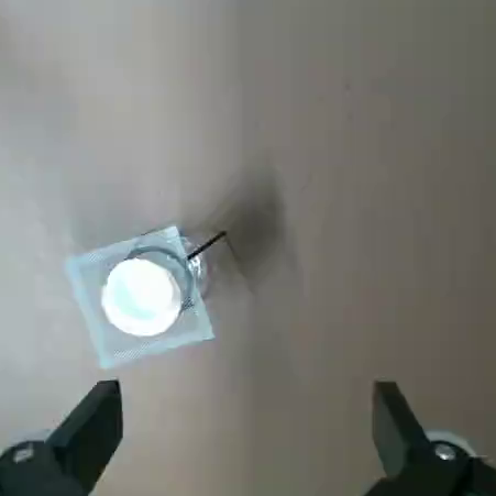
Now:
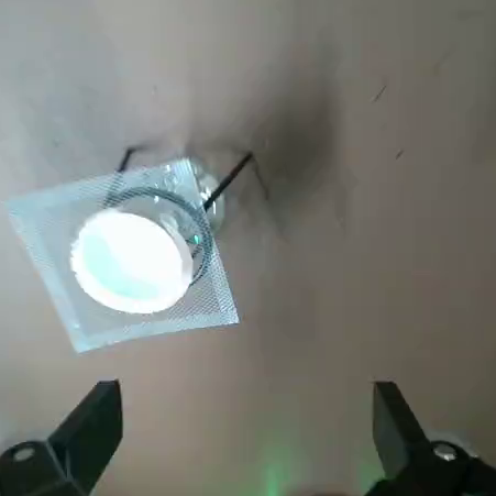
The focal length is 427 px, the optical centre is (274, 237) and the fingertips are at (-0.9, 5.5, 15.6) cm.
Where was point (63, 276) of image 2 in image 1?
[96, 311]
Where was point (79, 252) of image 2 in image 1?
[107, 291]
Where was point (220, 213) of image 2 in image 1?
[206, 276]
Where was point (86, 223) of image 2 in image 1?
[113, 271]
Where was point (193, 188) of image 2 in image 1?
[178, 244]
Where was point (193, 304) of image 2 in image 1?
[183, 325]
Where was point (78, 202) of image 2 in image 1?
[108, 258]
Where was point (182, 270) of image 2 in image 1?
[173, 299]
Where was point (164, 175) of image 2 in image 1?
[162, 237]
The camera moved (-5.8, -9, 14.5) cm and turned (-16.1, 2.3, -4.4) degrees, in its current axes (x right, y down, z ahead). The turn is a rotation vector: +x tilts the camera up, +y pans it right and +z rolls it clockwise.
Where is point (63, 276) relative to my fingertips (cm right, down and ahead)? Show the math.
Same point in image 1: (96, 311)
Lens distortion: small
Without the rotation = (96, 311) rotated by (16.1, -2.3, 4.4) degrees = (76, 176)
Disparity in y = 176 - 276 = -100 px
Pixels from centre = 176 - 237 = -61 px
Depth = (focal length × move down - pixels from centre × move ahead) / disparity = (427 × (-9) - (-61) × 14.5) / (-100) = (-3843 - (-884.5)) / (-100) = -2958.5 / (-100) = 29.6 cm
Right of the camera = (x - centre x) × depth / focal length = (63 - 274) × 29.6 / 427 = -14.6 cm
Down from the camera = (y - centre y) × depth / focal length = (276 - 237) × 29.6 / 427 = 2.7 cm
Offset = (right, down, depth) - fingertips = (-14.6, 2.7, 29.6) - (-0.9, 5.5, 15.6) = (-13.7, -2.8, 14.0) cm
Would the fingertips close on that exact spot? no
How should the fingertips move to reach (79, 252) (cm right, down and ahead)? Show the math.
Same point in image 1: (107, 291)
Lens distortion: small
Without the rotation = (107, 291) rotated by (16.1, -2.3, 4.4) degrees = (86, 156)
Disparity in y = 156 - 252 = -96 px
Pixels from centre = 156 - 237 = -81 px
Depth = (focal length × move down - pixels from centre × move ahead) / disparity = (427 × (-9) - (-81) × 14.5) / (-96) = (-3843 - (-1174.5)) / (-96) = -2668.5 / (-96) = 27.8 cm
Right of the camera = (x - centre x) × depth / focal length = (79 - 274) × 27.8 / 427 = -12.7 cm
Down from the camera = (y - centre y) × depth / focal length = (252 - 237) × 27.8 / 427 = 1.0 cm
Offset = (right, down, depth) - fingertips = (-12.7, 1.0, 27.8) - (-0.9, 5.5, 15.6) = (-11.8, -4.5, 12.2) cm
Would the fingertips close on that exact spot? no
